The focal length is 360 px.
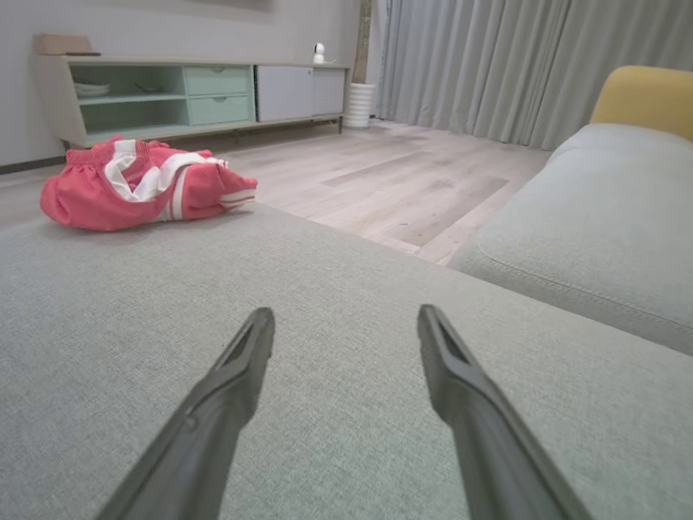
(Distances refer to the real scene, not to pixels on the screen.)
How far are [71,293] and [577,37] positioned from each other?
3.73m

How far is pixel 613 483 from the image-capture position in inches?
6.39

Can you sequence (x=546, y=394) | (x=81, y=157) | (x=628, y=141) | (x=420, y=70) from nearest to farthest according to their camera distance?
(x=546, y=394) < (x=81, y=157) < (x=628, y=141) < (x=420, y=70)

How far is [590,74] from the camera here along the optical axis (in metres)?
2.89

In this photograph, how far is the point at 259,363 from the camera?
0.296 ft

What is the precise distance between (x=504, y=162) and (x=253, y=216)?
2551 millimetres

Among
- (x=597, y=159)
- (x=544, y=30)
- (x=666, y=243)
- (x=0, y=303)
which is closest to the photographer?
(x=0, y=303)

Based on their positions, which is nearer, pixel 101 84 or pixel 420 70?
pixel 101 84

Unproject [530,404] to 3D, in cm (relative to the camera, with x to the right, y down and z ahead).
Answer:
(10.8, 8.5, 20.3)

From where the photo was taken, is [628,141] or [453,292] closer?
[453,292]

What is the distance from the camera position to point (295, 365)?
21.9cm

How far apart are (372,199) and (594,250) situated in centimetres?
125.4

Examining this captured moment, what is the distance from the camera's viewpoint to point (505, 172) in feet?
7.65

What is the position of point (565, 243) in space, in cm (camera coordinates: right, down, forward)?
(30.3, -2.2, 49.7)

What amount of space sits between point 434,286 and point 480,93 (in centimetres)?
362.4

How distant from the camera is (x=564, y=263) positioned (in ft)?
1.53

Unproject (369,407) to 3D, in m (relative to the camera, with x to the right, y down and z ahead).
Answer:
(0.013, 0.083, 0.193)

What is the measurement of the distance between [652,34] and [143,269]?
3.70 meters

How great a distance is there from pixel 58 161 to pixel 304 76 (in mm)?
1582

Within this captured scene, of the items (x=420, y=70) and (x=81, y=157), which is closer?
(x=81, y=157)

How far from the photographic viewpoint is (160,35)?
6.656ft

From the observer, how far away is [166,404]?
190mm

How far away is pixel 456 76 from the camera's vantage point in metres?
3.47
